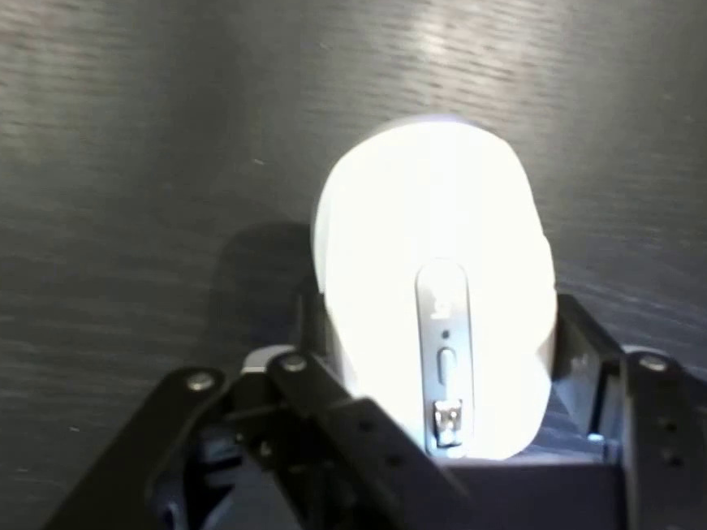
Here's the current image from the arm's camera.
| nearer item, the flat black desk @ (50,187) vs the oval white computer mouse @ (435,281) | The oval white computer mouse |
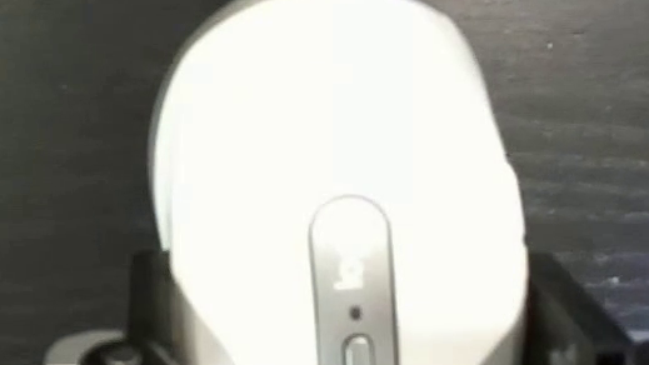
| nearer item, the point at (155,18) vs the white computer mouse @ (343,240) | The white computer mouse @ (343,240) |
